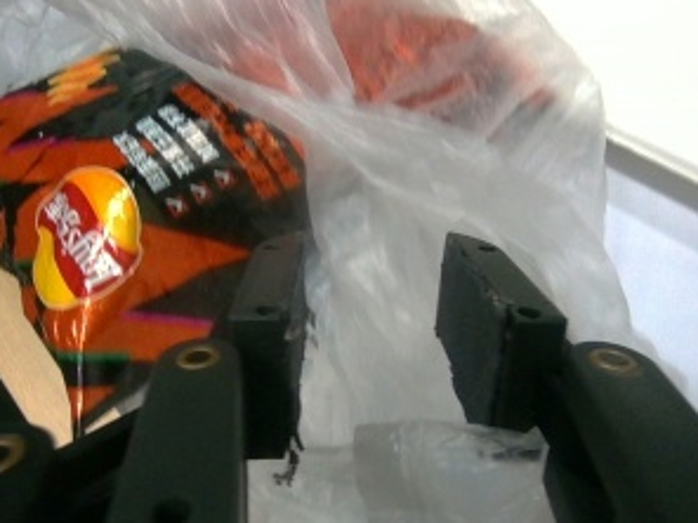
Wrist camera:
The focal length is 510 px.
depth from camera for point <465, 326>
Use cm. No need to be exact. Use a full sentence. Point <465, 326> sits 9 centimeters from the camera.
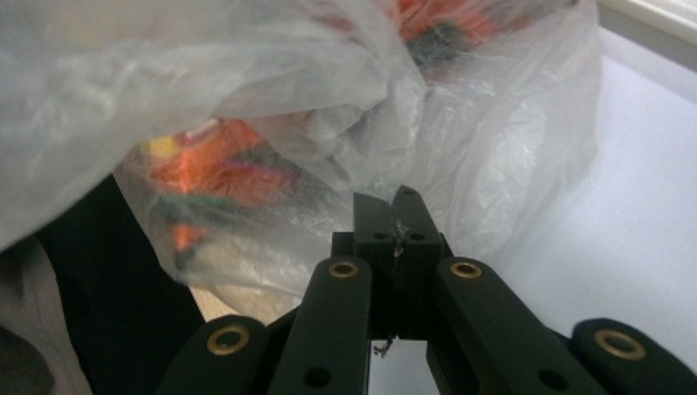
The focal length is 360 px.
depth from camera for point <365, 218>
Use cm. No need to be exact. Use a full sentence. Point <365, 218> sits 9 centimeters from the camera.
